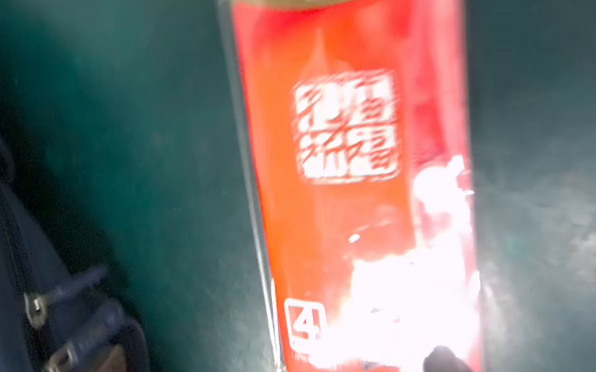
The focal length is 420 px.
Which lies at a shorter distance from the camera: the surface at x=32, y=132 or the surface at x=501, y=79? the surface at x=501, y=79
How far from the camera would you say the surface at x=25, y=36 is? 19.1 centimeters
How far is the surface at x=32, y=132 located from the surface at x=229, y=73? 11.8 centimeters
So how far is the surface at x=501, y=79 from the surface at x=394, y=133? 3.9 centimeters
What distance is the surface at x=229, y=73 from the camera at? 16.7 centimeters
